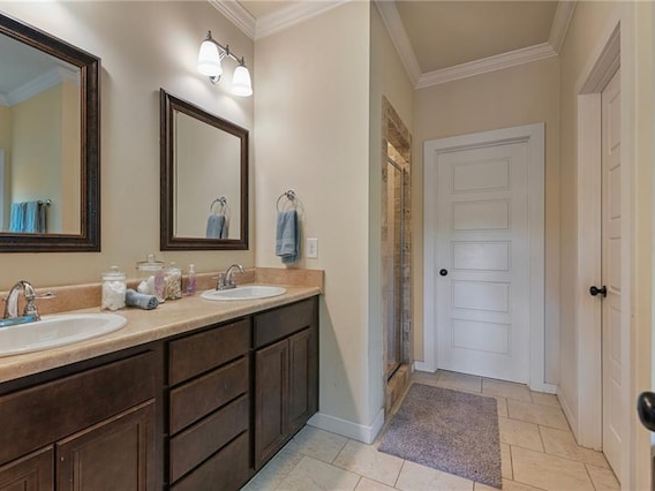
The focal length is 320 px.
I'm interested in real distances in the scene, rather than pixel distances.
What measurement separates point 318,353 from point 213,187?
1.23 m

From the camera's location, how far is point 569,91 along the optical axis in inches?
88.0

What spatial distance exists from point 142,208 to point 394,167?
203 cm

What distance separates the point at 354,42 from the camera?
1950 mm

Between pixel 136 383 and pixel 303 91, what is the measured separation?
188cm

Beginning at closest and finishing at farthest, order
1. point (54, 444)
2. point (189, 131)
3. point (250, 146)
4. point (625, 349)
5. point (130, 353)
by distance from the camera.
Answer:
point (54, 444) → point (130, 353) → point (625, 349) → point (189, 131) → point (250, 146)

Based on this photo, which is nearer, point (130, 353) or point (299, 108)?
point (130, 353)

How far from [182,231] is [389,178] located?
170cm

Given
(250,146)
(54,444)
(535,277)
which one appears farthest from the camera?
(535,277)

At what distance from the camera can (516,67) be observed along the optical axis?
9.04 ft

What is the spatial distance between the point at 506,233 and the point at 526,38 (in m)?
1.51

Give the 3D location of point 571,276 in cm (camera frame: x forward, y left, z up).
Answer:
(213, -157, -20)

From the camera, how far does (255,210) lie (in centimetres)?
228

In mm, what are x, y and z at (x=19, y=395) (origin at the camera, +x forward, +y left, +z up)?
(742, 736, -358)

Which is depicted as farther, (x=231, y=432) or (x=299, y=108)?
(x=299, y=108)

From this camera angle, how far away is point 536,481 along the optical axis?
1.62m

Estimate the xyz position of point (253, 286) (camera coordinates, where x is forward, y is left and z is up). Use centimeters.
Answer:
(204, 48, -26)

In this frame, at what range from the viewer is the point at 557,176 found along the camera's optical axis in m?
2.60

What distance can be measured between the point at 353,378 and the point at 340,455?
15.9 inches

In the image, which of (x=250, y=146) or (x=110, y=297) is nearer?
(x=110, y=297)

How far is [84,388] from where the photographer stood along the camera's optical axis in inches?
34.2

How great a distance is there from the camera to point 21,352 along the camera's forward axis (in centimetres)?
77

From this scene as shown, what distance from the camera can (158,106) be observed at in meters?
1.66
